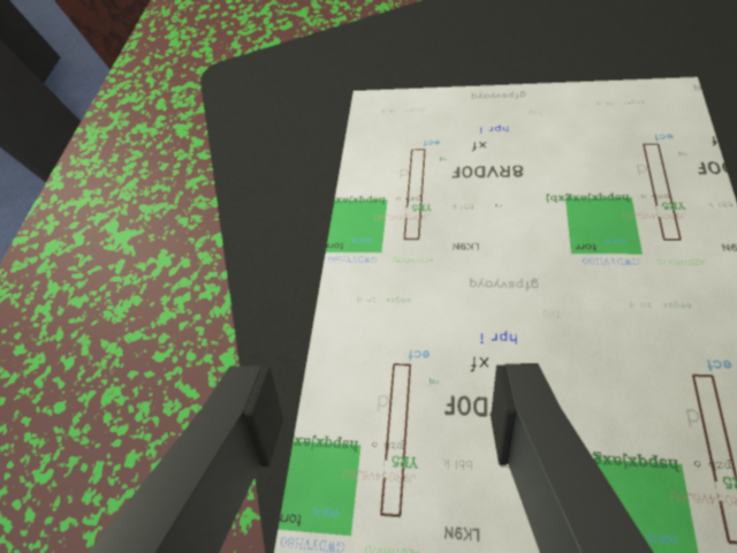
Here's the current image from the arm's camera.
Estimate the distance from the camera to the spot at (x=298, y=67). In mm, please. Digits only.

320

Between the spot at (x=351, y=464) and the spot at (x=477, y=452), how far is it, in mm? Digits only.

53

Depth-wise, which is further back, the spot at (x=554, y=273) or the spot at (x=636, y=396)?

spot at (x=554, y=273)

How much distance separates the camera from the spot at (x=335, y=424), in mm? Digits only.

203

